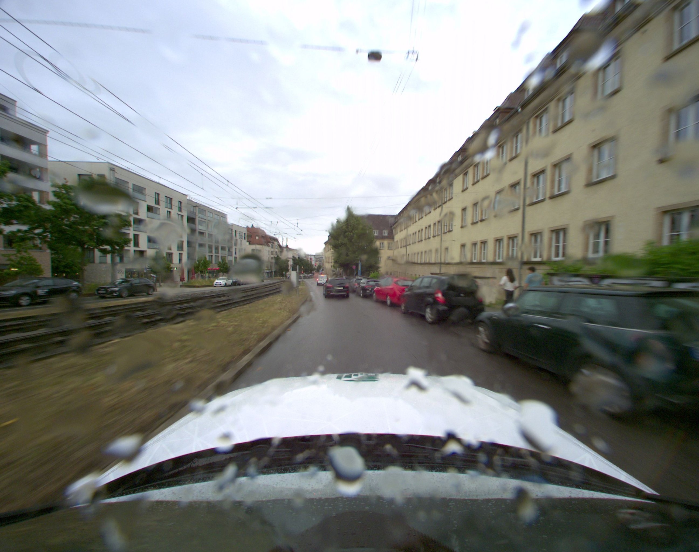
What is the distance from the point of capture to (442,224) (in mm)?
34318

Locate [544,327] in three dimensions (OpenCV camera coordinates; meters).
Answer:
(2.74, 0.75, 3.76)

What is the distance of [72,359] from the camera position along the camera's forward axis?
4076 mm

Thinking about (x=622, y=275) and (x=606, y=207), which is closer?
(x=622, y=275)

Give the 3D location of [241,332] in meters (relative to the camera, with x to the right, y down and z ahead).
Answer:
(-2.76, 1.39, 6.38)

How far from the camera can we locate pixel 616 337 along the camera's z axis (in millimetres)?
2825

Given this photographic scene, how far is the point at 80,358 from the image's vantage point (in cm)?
411

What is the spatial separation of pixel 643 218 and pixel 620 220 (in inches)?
37.1

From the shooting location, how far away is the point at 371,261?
155 ft

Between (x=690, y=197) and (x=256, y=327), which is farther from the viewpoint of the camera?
(x=690, y=197)

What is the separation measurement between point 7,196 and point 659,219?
32.7 m

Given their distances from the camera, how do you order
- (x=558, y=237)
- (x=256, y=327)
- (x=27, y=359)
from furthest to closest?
(x=558, y=237) > (x=256, y=327) > (x=27, y=359)

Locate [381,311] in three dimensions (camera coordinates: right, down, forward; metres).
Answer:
(1.15, 1.60, 11.28)

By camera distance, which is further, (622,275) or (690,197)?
(690,197)

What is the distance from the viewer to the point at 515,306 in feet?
14.8

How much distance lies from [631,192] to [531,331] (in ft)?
41.1

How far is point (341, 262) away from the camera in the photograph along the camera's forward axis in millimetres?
45250

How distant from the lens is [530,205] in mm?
17623

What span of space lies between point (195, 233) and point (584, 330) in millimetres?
75020

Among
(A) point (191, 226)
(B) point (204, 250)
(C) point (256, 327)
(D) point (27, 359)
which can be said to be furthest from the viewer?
(B) point (204, 250)

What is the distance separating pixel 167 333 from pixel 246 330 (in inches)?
64.9

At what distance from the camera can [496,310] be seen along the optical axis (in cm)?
504

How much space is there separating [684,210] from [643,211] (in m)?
1.24
